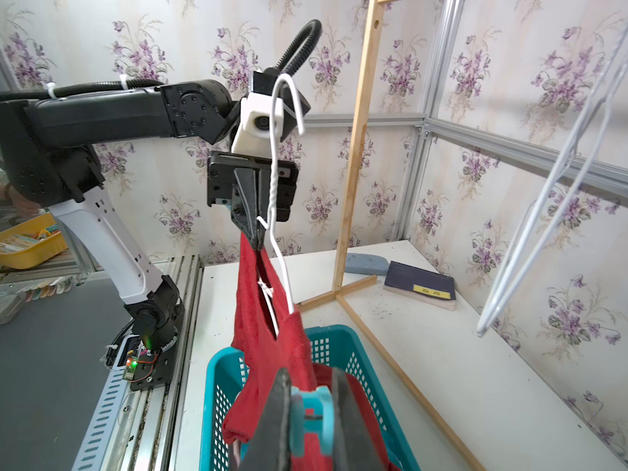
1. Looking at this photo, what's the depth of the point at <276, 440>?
About 6.2 cm
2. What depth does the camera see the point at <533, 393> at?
About 52.7 cm
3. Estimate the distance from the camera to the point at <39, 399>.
About 47.3 cm
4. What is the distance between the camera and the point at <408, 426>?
About 46.6 cm
